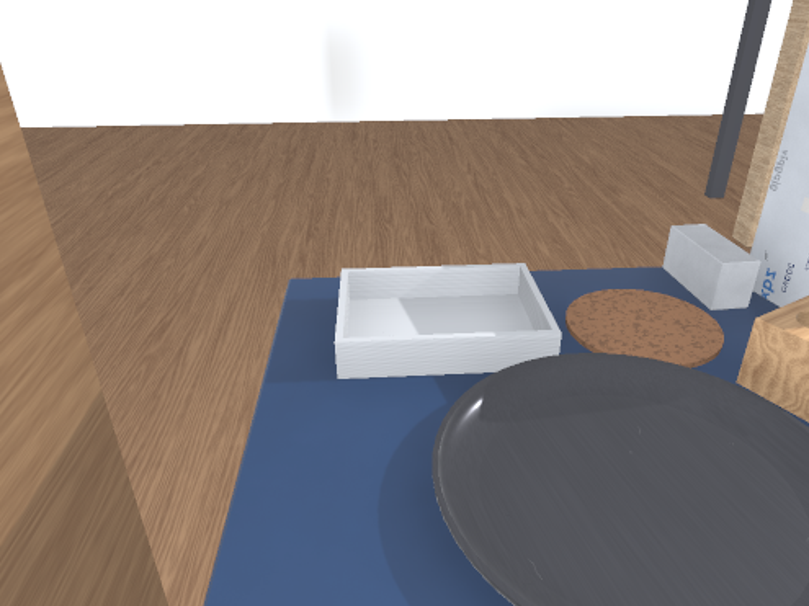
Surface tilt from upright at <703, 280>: 0 deg
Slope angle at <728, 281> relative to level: 90 deg
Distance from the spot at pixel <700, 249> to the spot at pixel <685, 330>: 7.7 centimeters
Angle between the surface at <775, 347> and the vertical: 0 deg
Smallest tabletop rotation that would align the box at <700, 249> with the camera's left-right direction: 84 deg
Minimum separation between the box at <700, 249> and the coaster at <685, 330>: 1.1 centimeters
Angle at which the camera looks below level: 28 deg
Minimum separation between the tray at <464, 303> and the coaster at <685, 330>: 2.0 centimeters
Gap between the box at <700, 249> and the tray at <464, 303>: 12.9 centimeters
